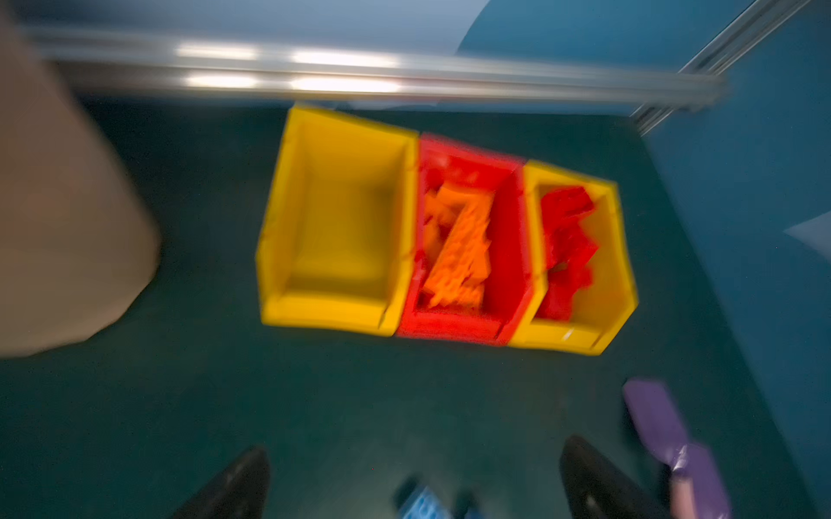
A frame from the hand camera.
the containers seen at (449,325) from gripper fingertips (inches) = 7.8
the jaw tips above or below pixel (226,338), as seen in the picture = below
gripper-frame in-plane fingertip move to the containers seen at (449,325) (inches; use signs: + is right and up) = [1.7, -2.9]
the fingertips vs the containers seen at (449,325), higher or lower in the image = lower
